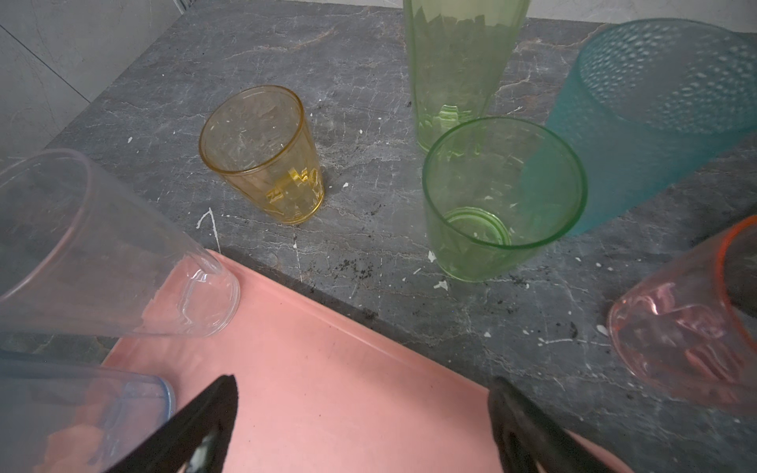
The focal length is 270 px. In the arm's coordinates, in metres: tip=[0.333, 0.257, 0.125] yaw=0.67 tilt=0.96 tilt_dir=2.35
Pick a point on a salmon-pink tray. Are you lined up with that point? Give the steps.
Salmon-pink tray: pixel (348, 403)
Spot straight below the gripper: (384, 386)
Gap right in the picture: about -0.027 m
Gap up in the picture: about -0.009 m
Picture right, in the arm's axes = (cos(yaw), sin(yaw)) = (cos(0.67), sin(0.67)) = (0.784, 0.621)
Picture up, in the arm's axes = (-sin(yaw), cos(yaw)) = (-0.621, 0.784)
Move = gap right * picture right + gap up * picture up = -0.027 * (0.784, 0.621) + (-0.009) * (-0.621, 0.784) = (-0.016, -0.024) m
Target = tip + move = (0.333, 0.257) + (-0.016, -0.024) = (0.317, 0.233) m
Length of the move = sqrt((-0.016)^2 + (-0.024)^2) = 0.029 m
Lined up (within 0.02 m)? 0.029 >= 0.02, so no
